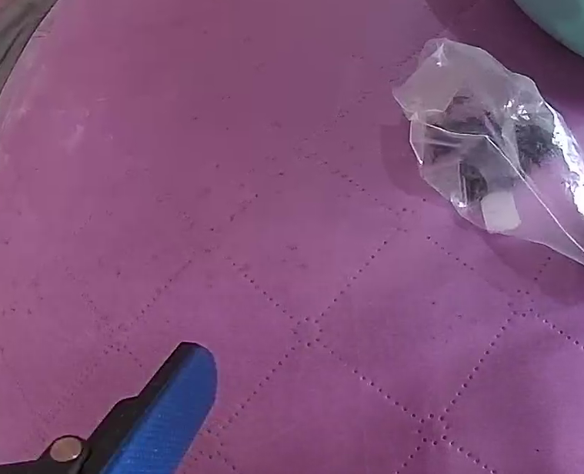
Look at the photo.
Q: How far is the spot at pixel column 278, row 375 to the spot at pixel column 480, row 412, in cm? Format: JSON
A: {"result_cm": 7.6}
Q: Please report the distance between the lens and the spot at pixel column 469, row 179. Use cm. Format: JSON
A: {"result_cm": 16.8}
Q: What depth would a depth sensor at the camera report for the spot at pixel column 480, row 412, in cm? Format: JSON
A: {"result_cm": 15.4}
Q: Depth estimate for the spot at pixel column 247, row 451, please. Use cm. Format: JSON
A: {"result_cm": 16.6}
